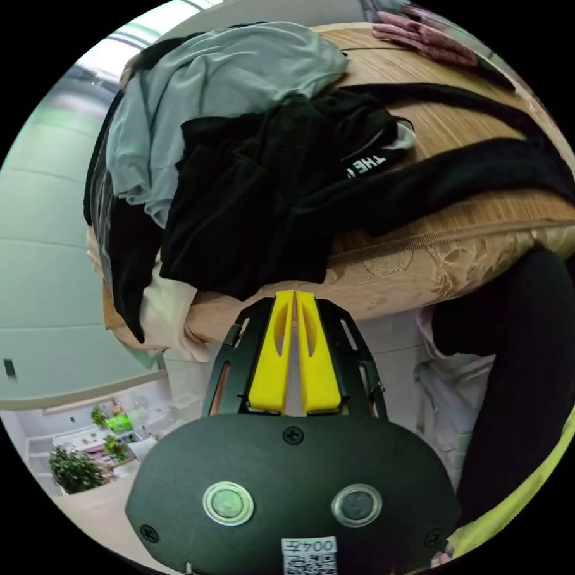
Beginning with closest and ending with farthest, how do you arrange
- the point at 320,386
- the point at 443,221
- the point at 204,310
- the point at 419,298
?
1. the point at 320,386
2. the point at 443,221
3. the point at 419,298
4. the point at 204,310

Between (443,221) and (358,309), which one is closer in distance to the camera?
(443,221)

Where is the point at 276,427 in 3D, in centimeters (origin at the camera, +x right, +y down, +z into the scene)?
(-0.4, 4.4, 4.6)

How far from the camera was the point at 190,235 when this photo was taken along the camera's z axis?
229 mm

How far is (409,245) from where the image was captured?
0.185 metres

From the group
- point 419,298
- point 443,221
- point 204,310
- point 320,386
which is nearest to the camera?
point 320,386

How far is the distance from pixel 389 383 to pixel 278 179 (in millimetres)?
854

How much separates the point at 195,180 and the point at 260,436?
0.955 feet

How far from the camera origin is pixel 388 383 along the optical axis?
25.43 inches

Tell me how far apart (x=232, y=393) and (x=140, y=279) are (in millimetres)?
450

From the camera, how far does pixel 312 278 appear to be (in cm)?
21.2

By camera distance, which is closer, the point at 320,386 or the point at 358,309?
the point at 320,386

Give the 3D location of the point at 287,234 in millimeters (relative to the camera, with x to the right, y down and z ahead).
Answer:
(0, -62, 206)

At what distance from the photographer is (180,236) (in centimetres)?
22.5

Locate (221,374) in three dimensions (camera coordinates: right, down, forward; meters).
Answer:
(-0.030, 0.038, 0.070)

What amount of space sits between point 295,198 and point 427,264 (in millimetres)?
183

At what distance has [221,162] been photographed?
0.699 feet

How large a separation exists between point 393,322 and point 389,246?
59.7 cm

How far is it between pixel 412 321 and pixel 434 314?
0.470 ft

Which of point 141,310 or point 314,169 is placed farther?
point 141,310

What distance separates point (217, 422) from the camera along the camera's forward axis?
1.81 inches

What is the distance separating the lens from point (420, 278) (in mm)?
195

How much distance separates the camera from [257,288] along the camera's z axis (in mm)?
241
